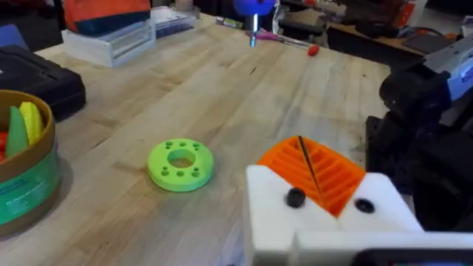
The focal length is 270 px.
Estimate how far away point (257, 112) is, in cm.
52.5
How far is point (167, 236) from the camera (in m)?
0.298
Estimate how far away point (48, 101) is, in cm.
38.8
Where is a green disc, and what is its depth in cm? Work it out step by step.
Pixel: (181, 158)
Edge pixels: (148, 165), (213, 165)
Apparent size = 213 − 148 = 65 px
Physical size ≈ 8.5 cm
Distance = focal length × physical size / apparent size = 270 × 8.5 / 65 = 35.3 cm
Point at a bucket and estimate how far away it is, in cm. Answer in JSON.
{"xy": [30, 171], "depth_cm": 24.5}
